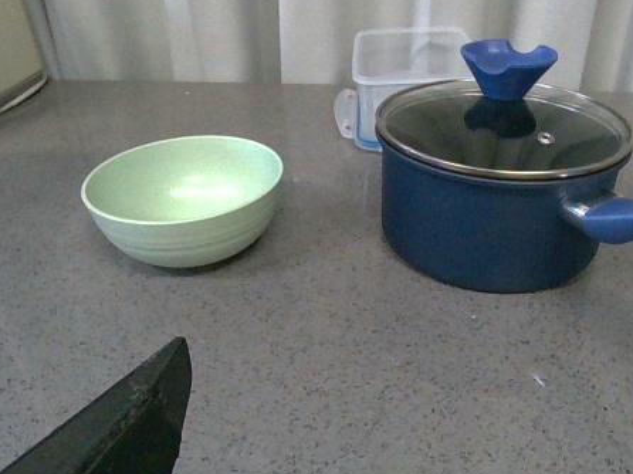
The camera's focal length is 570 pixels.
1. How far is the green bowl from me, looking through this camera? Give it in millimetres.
438
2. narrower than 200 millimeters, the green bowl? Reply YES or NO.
YES.
